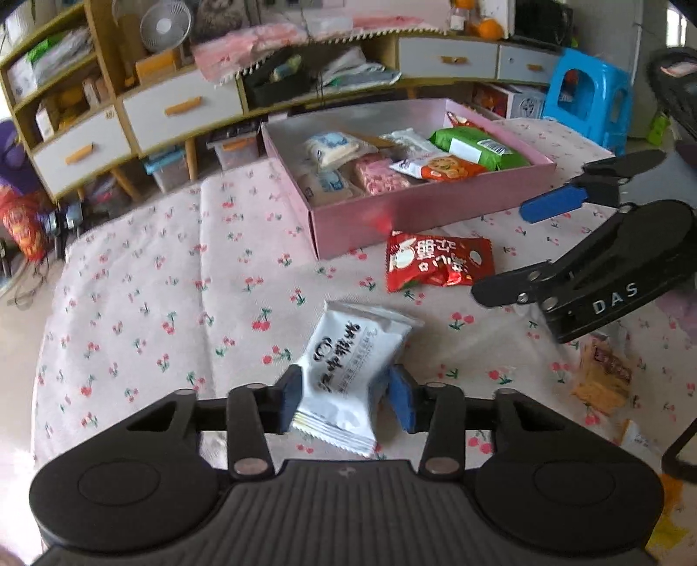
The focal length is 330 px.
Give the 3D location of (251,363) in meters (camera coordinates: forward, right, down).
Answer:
(0.191, -0.058, 0.041)

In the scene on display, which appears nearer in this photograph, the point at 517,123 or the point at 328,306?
the point at 328,306

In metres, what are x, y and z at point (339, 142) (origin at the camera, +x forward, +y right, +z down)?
(0.275, -0.006, -0.142)

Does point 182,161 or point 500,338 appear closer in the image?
point 500,338

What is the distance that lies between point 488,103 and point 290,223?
1.497 metres

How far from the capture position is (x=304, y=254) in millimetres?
247

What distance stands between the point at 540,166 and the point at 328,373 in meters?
0.263

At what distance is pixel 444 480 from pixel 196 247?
0.274 meters

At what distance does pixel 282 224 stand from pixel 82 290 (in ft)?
0.722

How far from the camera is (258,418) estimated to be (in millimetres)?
82

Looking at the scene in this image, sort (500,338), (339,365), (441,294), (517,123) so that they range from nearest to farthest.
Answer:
(339,365)
(500,338)
(441,294)
(517,123)

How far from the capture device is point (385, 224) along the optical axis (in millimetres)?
234

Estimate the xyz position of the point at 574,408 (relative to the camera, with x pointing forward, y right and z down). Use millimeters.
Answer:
(149, 136, 66)

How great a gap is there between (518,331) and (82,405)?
0.314m

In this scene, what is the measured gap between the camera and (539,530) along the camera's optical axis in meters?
0.036

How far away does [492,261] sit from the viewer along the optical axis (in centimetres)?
21.7

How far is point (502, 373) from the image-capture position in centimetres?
17.1

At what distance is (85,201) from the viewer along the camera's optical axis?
33.52 inches

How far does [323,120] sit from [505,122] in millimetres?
301

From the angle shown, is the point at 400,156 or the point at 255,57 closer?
the point at 400,156

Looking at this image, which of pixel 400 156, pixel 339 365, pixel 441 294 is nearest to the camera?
pixel 339 365

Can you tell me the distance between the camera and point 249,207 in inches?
11.62

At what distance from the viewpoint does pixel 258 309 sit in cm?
21.7
